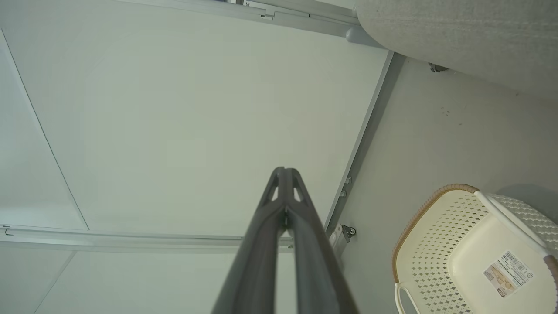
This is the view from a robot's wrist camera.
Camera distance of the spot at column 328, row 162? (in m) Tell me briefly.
The camera is separated from the spot at column 328, row 162 by 0.912 m.
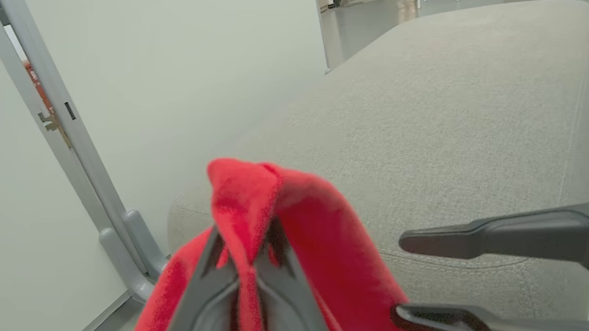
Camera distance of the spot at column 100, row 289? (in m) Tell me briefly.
The camera is separated from the spot at column 100, row 289 by 0.775 m.
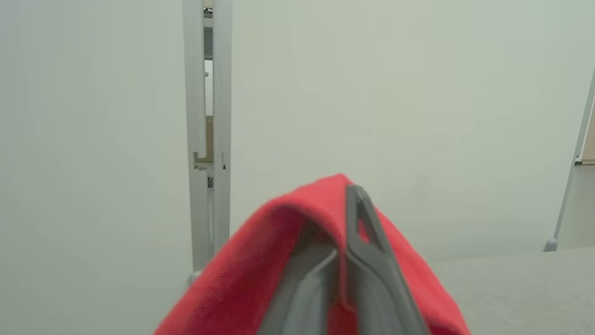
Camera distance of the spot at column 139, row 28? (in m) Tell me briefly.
The camera is separated from the spot at column 139, row 28 by 0.682 m.
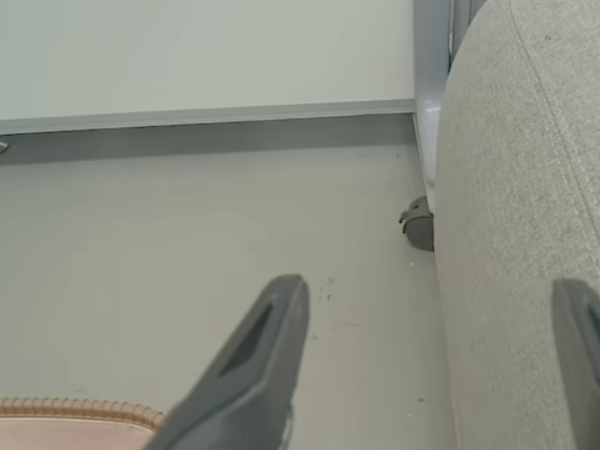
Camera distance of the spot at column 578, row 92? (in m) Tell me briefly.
The camera is separated from the spot at column 578, row 92 by 0.280 m.
